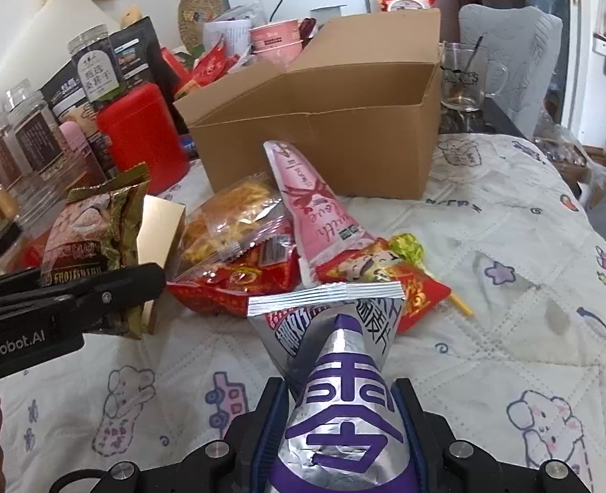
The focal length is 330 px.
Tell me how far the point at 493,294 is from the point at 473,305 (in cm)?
1.7

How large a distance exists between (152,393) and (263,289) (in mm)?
107

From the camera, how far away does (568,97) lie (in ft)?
4.264

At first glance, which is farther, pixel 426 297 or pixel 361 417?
pixel 426 297

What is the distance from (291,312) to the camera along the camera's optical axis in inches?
4.63

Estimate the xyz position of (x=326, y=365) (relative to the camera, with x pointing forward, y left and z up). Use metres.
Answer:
(0.091, -0.006, -0.034)

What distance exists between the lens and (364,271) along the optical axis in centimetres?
18.8

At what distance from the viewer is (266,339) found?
4.83 inches

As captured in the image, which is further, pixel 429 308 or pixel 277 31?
pixel 277 31

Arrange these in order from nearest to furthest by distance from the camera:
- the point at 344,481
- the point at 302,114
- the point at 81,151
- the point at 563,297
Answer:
1. the point at 344,481
2. the point at 563,297
3. the point at 302,114
4. the point at 81,151

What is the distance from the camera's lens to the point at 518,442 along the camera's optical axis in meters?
0.106

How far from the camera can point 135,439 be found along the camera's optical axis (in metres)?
0.166

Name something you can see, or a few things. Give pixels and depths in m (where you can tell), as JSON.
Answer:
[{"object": "clear waffle bag", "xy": [234, 223]}, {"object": "gold box", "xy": [160, 234], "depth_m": 0.229}, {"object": "glass mug", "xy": [462, 76]}, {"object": "pink pouch", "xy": [308, 203], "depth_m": 0.235}]

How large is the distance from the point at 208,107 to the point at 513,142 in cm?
36.4

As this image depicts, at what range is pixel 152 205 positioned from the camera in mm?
239

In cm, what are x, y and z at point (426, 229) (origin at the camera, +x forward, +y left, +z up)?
(24.3, -9.5, 1.5)

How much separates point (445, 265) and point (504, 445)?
12.9 cm

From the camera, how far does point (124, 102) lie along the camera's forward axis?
35.4 centimetres
